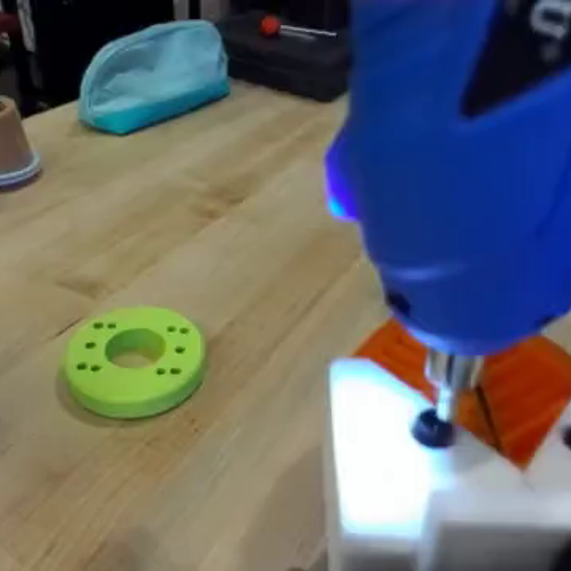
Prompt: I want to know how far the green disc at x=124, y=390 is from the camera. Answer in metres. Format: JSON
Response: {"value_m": 0.345}

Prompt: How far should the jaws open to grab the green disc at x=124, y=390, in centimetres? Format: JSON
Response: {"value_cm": 8.5}

